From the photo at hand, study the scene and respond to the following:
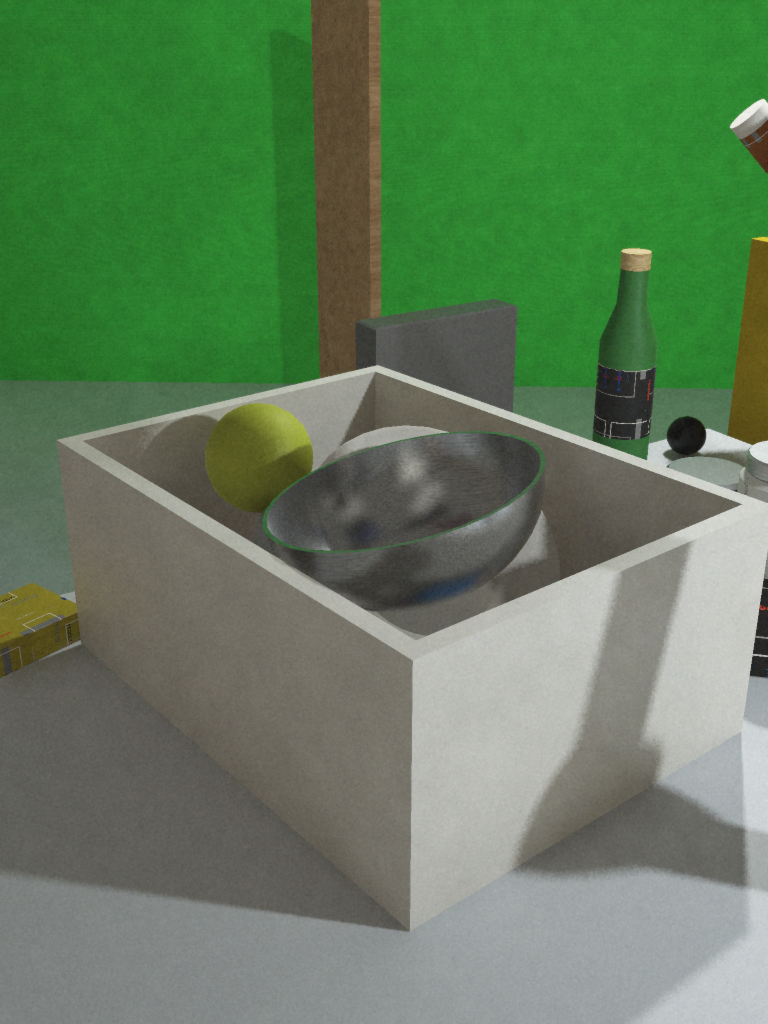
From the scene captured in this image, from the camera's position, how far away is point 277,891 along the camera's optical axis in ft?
2.182

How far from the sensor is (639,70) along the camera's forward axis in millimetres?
3768

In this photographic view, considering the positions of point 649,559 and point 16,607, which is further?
point 16,607

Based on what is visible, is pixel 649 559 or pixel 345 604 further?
pixel 649 559

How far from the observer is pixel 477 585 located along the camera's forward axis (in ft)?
2.242

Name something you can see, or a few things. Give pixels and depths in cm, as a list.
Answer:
- ball [686, 435]: 127.4 cm
- bottle [627, 363]: 119.6 cm

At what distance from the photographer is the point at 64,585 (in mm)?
2783

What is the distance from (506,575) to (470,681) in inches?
9.20

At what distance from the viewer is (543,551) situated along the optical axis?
2.733 feet

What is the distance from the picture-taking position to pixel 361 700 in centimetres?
61.4

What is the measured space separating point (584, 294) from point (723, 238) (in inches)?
19.51

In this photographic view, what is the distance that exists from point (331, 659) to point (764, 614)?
379mm

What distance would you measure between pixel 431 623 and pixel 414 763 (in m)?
0.208

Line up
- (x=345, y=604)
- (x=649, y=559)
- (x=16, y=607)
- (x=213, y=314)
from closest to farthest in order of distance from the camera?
(x=345, y=604) < (x=649, y=559) < (x=16, y=607) < (x=213, y=314)

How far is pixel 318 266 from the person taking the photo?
3521 millimetres

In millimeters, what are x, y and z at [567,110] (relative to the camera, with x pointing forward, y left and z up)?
(3826, -600, 1312)

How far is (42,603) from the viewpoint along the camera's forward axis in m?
0.928

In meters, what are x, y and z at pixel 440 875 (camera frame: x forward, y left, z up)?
(0.637, -0.031, -0.198)
